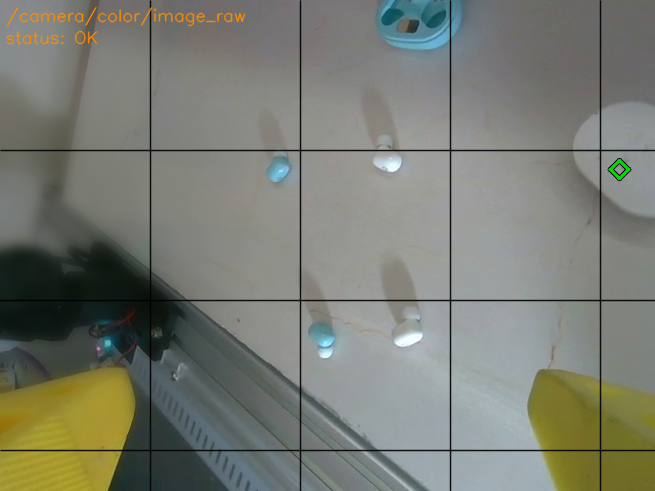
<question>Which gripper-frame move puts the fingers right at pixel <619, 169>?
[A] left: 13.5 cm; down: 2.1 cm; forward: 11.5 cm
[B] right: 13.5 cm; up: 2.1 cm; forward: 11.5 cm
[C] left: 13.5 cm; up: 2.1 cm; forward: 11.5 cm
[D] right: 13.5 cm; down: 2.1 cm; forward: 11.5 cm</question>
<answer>B</answer>
